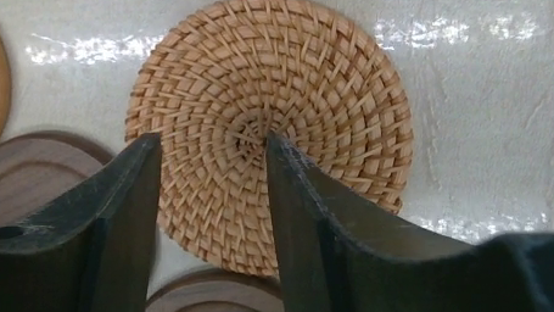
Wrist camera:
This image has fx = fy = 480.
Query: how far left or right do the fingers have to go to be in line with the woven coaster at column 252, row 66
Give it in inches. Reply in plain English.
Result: The side-to-side move that centers the gripper on the woven coaster at column 252, row 66 is 0.6 in to the right.
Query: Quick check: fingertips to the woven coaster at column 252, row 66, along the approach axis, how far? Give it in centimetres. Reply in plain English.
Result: To be level with the woven coaster at column 252, row 66, the gripper must still advance 3.7 cm.
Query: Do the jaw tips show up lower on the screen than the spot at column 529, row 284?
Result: No.
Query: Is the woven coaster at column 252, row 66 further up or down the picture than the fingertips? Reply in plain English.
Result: In the picture, the woven coaster at column 252, row 66 appears further up.
